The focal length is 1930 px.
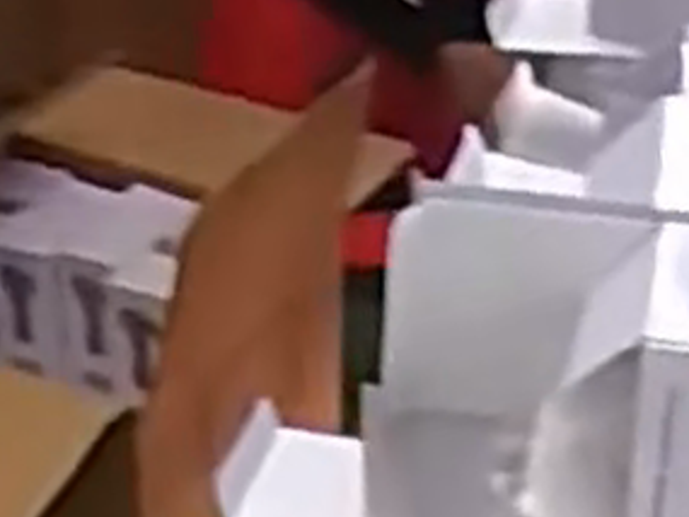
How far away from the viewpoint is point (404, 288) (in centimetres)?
57.8

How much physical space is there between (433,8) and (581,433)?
5.451 ft

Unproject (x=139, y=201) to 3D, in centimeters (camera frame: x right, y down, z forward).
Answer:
(-20.4, -5.6, 197.5)

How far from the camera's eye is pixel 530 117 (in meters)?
0.923

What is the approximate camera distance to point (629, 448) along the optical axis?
1.672 feet

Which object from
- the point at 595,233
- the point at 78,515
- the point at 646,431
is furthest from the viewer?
the point at 78,515

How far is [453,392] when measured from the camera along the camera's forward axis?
588mm

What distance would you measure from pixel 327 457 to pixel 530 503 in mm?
175

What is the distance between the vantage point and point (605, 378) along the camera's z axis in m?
0.509

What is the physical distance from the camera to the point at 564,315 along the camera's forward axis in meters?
0.567

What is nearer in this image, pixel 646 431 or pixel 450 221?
pixel 646 431

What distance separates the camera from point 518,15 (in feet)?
2.980

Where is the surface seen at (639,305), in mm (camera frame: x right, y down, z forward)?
(82, 13, 531)

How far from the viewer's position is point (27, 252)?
1984 millimetres

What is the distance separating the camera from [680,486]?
0.512m

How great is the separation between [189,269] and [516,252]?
4.048 ft

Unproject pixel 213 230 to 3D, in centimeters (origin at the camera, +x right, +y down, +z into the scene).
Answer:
(-12.0, -2.5, 181.8)

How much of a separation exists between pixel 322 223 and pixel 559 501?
3.980ft

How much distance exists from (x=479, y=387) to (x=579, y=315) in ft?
0.134

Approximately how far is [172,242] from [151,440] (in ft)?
0.792

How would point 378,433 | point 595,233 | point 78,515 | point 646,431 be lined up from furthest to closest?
point 78,515, point 378,433, point 595,233, point 646,431

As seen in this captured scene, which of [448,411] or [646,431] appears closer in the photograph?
[646,431]
